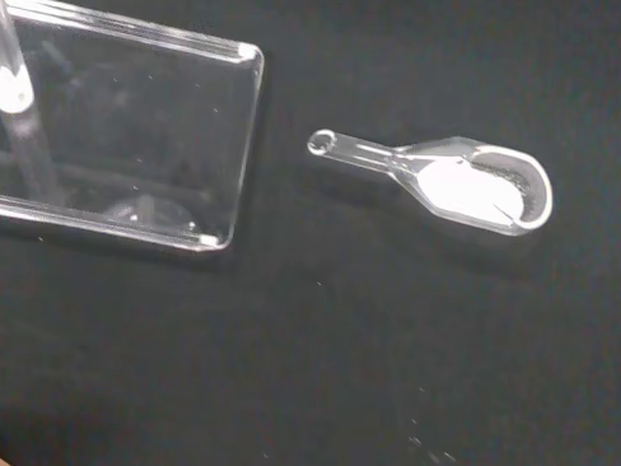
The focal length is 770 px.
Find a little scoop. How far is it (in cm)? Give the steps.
Pixel: (475, 183)
Opposite edges: (310, 140), (551, 203)
Size in pixels = sqrt((551 - 310)^2 + (203 - 140)^2) = 249 px
True size: about 10.7 cm
Depth = focal length * true size / size in pixels = 770 * 10.7 / 249 = 33.1 cm
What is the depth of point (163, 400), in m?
0.30
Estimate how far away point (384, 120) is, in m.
0.35
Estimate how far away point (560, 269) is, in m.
0.34
